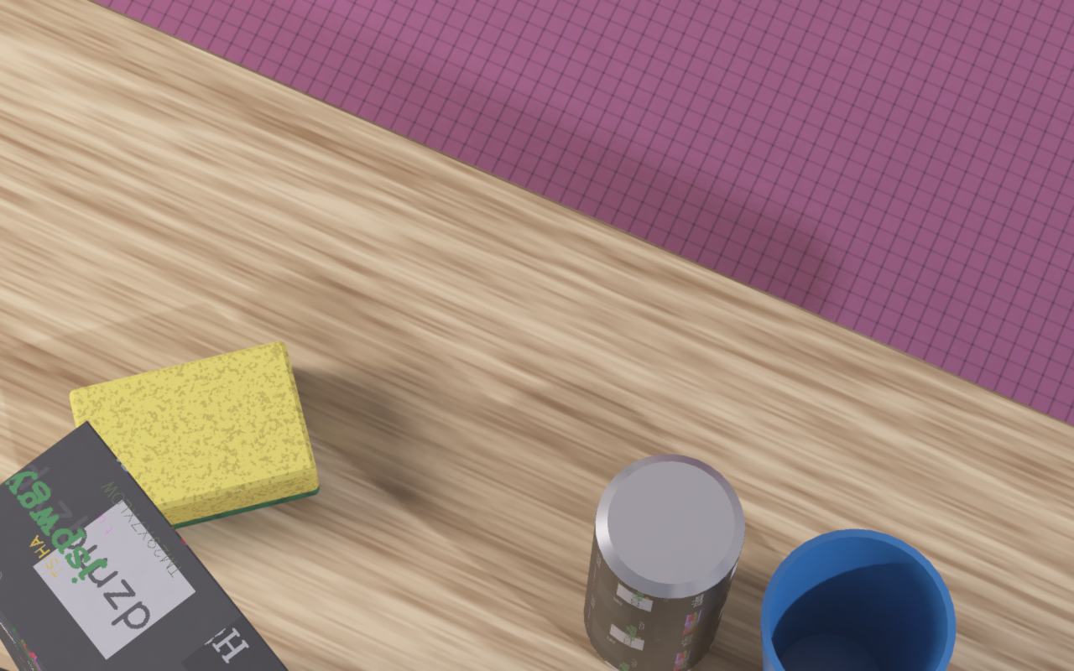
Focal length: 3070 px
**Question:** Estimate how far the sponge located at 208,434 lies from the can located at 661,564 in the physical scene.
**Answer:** 0.21 m

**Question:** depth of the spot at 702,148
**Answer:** 2.14 m

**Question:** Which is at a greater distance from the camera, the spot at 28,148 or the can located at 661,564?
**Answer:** the spot at 28,148

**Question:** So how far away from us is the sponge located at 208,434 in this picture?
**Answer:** 1.20 m

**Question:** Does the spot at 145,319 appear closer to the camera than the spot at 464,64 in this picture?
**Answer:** yes

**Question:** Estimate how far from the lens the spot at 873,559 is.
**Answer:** 1.13 m

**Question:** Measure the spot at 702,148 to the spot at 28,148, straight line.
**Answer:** 0.93 m

